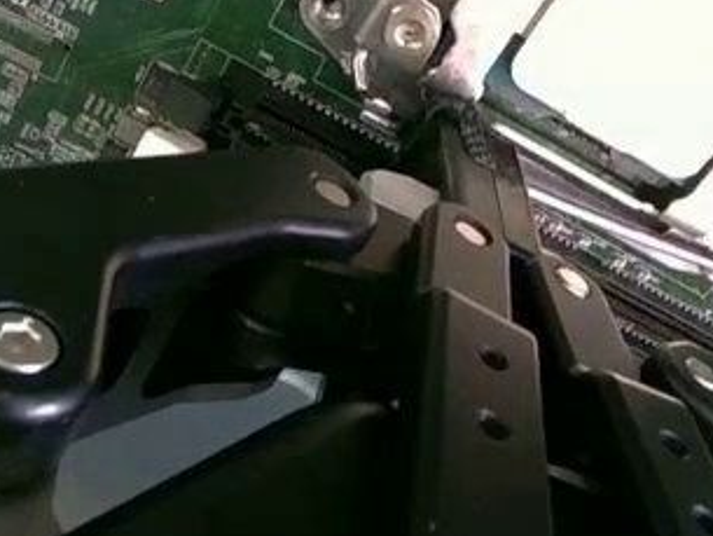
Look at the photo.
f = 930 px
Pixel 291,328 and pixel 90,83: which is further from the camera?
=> pixel 90,83
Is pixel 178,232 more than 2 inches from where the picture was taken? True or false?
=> True.
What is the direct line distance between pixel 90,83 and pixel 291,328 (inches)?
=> 2.9
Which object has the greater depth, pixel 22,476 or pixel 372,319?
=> pixel 372,319
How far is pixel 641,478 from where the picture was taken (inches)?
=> 3.5
